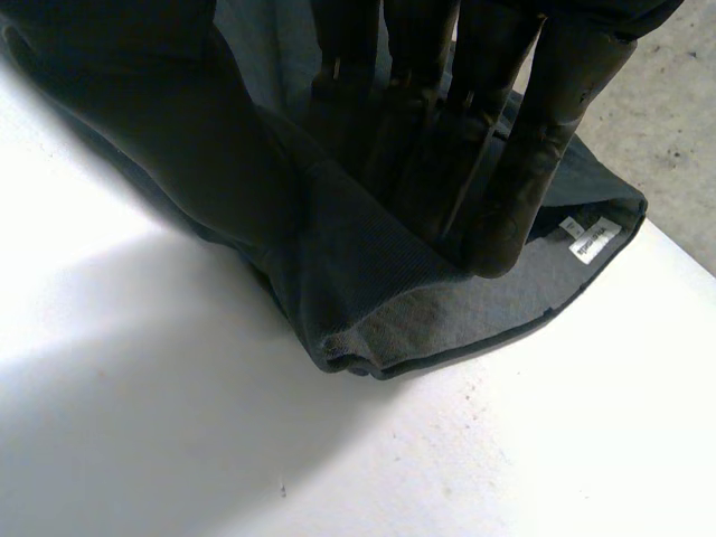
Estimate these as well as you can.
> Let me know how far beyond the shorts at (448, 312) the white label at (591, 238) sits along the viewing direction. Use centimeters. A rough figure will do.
about 12 cm
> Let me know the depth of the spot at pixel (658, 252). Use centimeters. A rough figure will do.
about 48 cm
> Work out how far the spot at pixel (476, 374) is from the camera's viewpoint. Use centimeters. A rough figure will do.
about 17 cm
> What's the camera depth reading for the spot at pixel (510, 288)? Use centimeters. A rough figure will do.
about 23 cm
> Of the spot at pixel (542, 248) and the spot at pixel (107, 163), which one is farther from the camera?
the spot at pixel (542, 248)
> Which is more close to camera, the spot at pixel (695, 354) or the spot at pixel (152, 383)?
the spot at pixel (152, 383)
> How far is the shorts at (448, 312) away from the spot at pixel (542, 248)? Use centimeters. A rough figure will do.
about 13 cm
